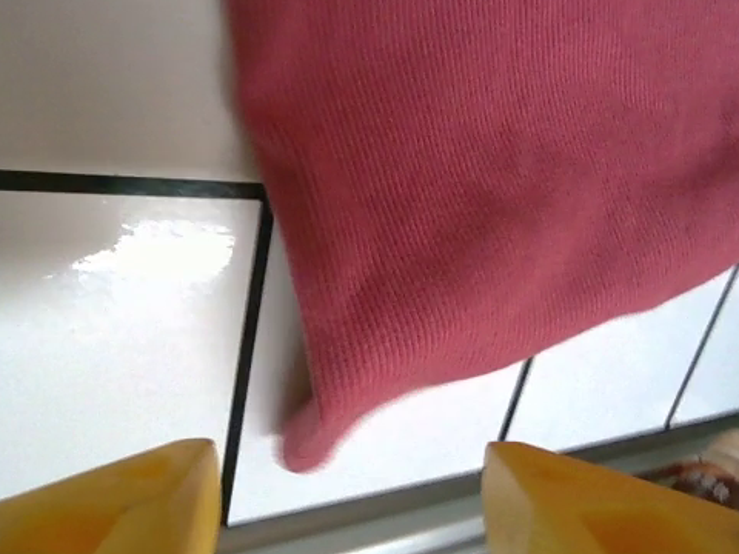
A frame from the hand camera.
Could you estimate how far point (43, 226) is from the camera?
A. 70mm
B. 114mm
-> B
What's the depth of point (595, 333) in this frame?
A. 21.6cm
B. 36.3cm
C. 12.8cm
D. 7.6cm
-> A
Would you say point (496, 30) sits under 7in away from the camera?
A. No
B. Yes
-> B
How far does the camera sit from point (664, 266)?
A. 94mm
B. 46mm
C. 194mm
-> C
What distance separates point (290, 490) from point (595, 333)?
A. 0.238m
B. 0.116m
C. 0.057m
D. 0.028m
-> B
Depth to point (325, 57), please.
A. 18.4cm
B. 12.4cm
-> B
